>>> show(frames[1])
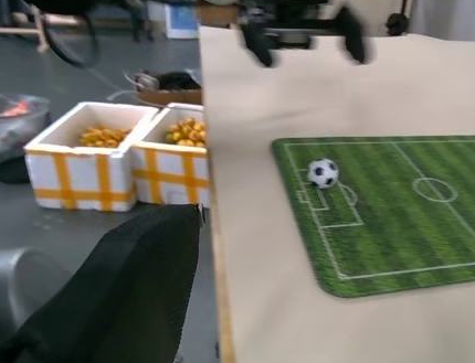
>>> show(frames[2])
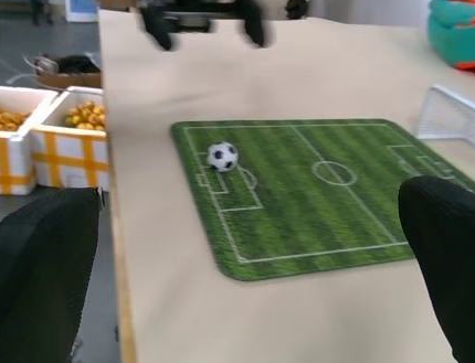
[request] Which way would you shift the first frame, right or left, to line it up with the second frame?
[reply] Left
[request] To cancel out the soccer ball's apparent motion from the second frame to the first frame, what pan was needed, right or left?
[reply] Right
